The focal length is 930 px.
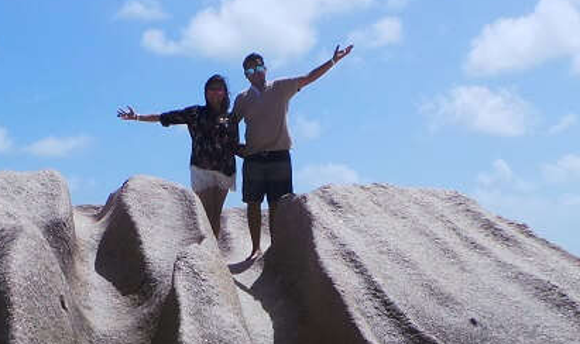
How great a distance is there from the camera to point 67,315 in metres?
5.04

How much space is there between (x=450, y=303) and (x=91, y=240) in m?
2.59

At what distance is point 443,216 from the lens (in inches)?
320

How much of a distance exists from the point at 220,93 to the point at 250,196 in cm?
86

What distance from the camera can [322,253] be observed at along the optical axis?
6.34m

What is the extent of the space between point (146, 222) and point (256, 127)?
1382 millimetres

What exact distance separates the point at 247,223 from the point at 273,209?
1041 millimetres

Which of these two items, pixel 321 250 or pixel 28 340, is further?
pixel 321 250

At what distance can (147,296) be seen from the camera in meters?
5.79

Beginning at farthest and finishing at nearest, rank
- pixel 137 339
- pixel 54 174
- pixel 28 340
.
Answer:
pixel 54 174, pixel 137 339, pixel 28 340

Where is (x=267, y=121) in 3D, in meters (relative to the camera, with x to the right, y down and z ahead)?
(-0.18, -0.40, 7.41)

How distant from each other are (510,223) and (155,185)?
11.0ft

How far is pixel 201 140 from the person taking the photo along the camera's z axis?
24.4ft

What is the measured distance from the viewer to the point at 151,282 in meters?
5.86

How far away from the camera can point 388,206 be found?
7.90 meters

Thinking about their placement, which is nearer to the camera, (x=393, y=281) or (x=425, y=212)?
(x=393, y=281)

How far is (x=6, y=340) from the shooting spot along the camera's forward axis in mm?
4452

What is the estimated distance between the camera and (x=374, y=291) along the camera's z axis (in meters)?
6.09

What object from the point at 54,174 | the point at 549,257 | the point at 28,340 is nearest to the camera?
the point at 28,340

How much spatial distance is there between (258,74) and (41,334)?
346cm

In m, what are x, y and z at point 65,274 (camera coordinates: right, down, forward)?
(-1.40, 0.64, 5.74)

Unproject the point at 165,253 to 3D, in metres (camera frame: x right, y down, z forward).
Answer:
(-0.82, 0.54, 6.16)

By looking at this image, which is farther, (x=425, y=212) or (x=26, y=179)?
(x=425, y=212)
